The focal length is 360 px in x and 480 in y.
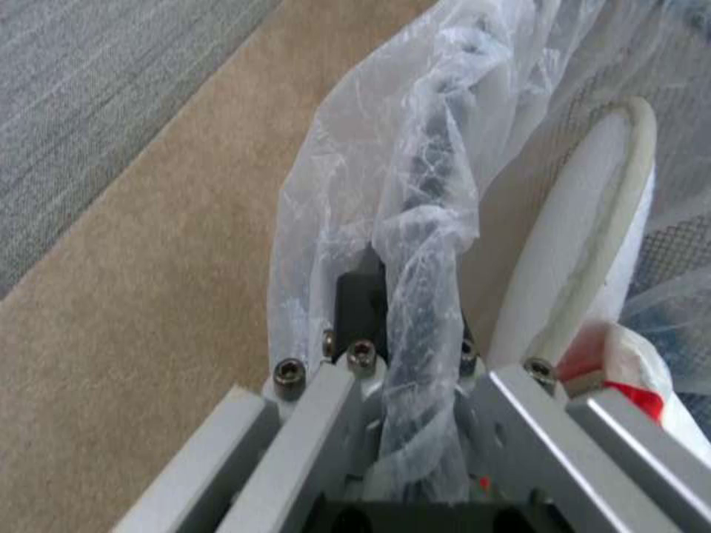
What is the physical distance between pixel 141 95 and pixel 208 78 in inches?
4.03

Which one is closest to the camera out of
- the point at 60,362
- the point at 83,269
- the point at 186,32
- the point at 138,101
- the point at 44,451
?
the point at 44,451

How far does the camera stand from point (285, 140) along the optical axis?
1.818 feet

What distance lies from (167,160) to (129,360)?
0.225m

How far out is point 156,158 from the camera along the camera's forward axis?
50.1 cm

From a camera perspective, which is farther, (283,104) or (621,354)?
(283,104)

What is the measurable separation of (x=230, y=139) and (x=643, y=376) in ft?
1.738

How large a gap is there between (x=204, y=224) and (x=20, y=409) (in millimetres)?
231

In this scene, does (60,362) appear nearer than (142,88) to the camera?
Yes

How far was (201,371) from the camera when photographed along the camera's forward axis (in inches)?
15.34

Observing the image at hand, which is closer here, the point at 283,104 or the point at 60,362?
the point at 60,362

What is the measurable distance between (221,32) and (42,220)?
37.2 centimetres

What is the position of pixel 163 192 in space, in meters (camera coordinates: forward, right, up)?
(0.479, -0.256, 0.075)

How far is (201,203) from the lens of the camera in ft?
1.578

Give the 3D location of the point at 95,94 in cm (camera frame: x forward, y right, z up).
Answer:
(53.5, -38.9, 19.6)

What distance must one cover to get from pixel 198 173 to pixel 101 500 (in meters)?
0.314

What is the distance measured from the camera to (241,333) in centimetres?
41.5

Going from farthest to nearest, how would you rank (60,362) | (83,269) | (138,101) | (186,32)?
(186,32) > (138,101) > (83,269) > (60,362)

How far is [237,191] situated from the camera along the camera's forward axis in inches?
19.64

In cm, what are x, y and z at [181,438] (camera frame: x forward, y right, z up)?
(35.9, -17.4, -12.9)

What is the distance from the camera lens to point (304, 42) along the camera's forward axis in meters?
0.667

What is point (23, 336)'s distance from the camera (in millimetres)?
375

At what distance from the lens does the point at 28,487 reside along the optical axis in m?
0.322
